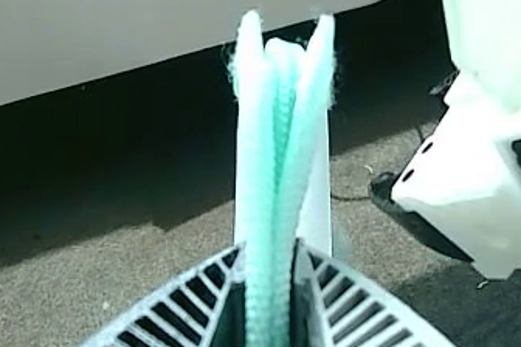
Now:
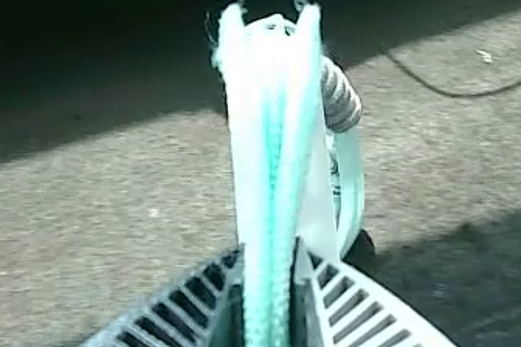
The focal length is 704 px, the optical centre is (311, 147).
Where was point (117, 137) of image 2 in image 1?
[73, 249]
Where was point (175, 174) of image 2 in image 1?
[123, 274]
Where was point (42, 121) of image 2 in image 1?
[9, 241]
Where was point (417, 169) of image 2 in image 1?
hidden
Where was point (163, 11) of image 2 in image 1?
[112, 151]
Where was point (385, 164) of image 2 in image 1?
hidden
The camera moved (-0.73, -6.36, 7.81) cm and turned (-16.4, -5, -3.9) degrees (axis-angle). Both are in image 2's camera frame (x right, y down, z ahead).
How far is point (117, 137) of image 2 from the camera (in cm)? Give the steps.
Same point in image 1: (73, 249)
Lens distortion: small
Corrected for the turn = (73, 249) rotated by (16.4, 5, 3.9) degrees = (140, 32)
Parallax in y = 32 - 137 = -105 px
Pixels from centre = 32 - 147 = -115 px
Depth = (focal length * move down - pixels from centre * move ahead) / parallax = (704 * (-6.36) - (-115) * 7.81) / (-105) = (-4477.44 - (-898.15)) / (-105) = -3579.29 / (-105) = 34.1 cm
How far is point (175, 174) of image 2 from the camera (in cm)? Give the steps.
Same point in image 1: (123, 274)
Lens distortion: small
Corrected for the turn = (123, 274) rotated by (16.4, 5, 3.9) degrees = (188, 60)
Parallax in y = 60 - 174 = -114 px
Pixels from centre = 60 - 147 = -87 px
Depth = (focal length * move down - pixels from centre * move ahead) / parallax = (704 * (-6.36) - (-87) * 7.81) / (-114) = (-4477.44 - (-679.47)) / (-114) = -3797.97 / (-114) = 33.3 cm
